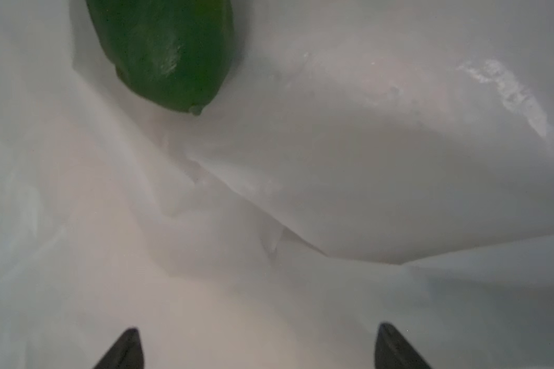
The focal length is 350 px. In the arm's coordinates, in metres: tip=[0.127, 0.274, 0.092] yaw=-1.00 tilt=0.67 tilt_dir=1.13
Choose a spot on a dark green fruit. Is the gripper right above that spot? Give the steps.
Dark green fruit: pixel (159, 11)
Spot straight below the gripper: (314, 268)
Offset right in the image ≈ -0.048 m
Offset up in the image ≈ 0.102 m
Image right, in the arm's axes = (cos(yaw), sin(yaw)) = (cos(-1.00), sin(-1.00)) = (0.540, -0.841)
Image up, in the arm's axes = (-sin(yaw), cos(yaw)) = (0.841, 0.540)
Move = offset right * image right + offset up * image up = -0.048 * (0.540, -0.841) + 0.102 * (0.841, 0.540) = (0.060, 0.095) m
New position = tip + move = (0.127, 0.274) + (0.060, 0.095) = (0.187, 0.369) m
Length of the move = sqrt(0.060^2 + 0.095^2) = 0.112 m
Lined up (within 0.02 m)? 0.112 >= 0.02, so no
